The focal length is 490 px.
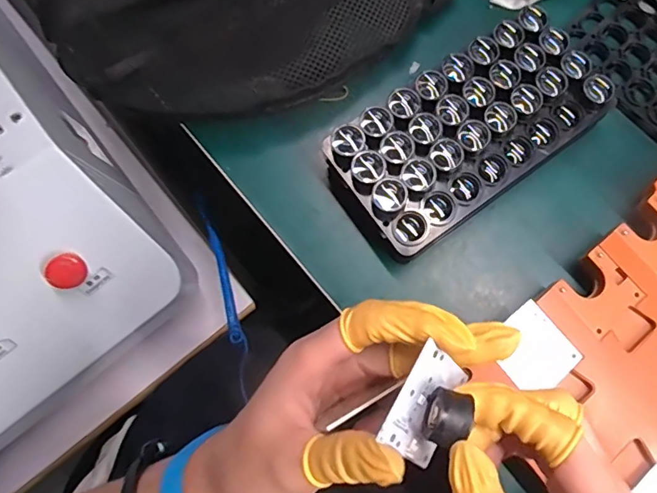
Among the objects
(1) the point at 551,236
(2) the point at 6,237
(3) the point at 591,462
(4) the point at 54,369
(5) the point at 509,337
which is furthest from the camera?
(4) the point at 54,369

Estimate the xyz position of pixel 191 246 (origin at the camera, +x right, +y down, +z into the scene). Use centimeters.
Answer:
(-15.5, -0.2, 60.6)

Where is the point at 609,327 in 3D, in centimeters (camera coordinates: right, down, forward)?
(18.2, 5.3, 30.1)

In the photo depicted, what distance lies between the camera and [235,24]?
1.262 feet

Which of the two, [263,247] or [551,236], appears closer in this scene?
[551,236]

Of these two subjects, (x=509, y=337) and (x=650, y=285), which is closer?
(x=509, y=337)

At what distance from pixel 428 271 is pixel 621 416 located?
0.151 meters

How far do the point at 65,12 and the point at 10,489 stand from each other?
46.6 cm

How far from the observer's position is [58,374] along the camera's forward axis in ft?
1.623

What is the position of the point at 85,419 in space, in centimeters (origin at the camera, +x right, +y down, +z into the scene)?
(-25.0, 18.0, 57.8)

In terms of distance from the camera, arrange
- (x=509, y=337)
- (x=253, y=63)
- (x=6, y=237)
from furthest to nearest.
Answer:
(x=6, y=237)
(x=253, y=63)
(x=509, y=337)

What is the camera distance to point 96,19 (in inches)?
14.92

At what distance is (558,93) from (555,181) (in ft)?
0.223

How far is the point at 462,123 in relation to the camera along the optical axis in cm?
32.2

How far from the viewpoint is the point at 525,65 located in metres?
0.326

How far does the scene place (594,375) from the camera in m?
0.295

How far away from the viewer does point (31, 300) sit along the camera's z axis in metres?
0.461

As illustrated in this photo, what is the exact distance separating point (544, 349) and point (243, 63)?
304 millimetres

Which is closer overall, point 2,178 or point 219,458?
point 219,458

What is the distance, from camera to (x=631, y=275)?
0.998 feet

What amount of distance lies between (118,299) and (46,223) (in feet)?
0.301

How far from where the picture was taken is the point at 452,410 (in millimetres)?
189

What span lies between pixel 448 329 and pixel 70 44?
1.149ft
